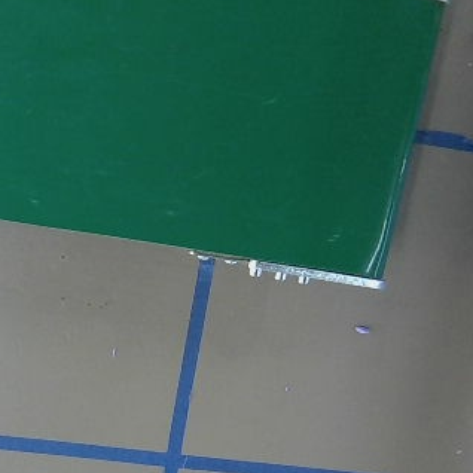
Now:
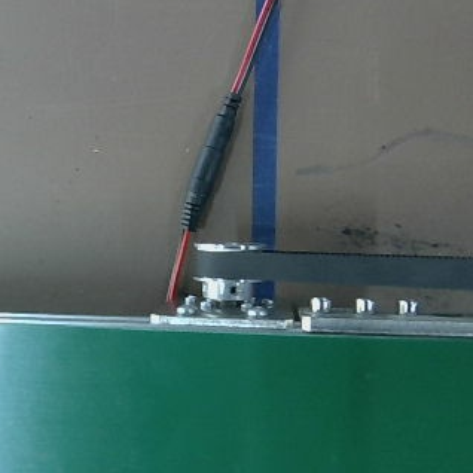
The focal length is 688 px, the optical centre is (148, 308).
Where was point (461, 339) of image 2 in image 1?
out of view
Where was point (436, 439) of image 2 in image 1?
[375, 58]
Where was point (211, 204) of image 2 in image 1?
out of view
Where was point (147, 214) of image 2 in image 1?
out of view
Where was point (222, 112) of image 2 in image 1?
out of view
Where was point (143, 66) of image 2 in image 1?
out of view
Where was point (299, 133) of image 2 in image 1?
out of view
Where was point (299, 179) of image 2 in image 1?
out of view
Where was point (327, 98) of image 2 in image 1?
out of view
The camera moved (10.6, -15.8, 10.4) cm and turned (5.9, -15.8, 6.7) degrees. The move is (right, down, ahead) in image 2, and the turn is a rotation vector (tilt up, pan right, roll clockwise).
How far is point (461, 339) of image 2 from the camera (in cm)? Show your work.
Same point in image 1: out of view, so can't triangulate
Depth: about 22.1 cm
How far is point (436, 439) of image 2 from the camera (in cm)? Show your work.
Same point in image 1: (375, 58)
Lens distortion: small
Without the rotation = (375, 58) rotated by (-5.9, 15.8, -6.7) degrees = (567, 69)
Shift in y = 69 - 439 = -370 px
Pixels from centre = 69 - 308 = -239 px
Depth = (focal length * move down - pixels from centre * move ahead) / shift = (688 * (-15.8) - (-239) * 10.4) / (-370) = (-10870.4 - (-2485.6)) / (-370) = -8384.8 / (-370) = 22.7 cm
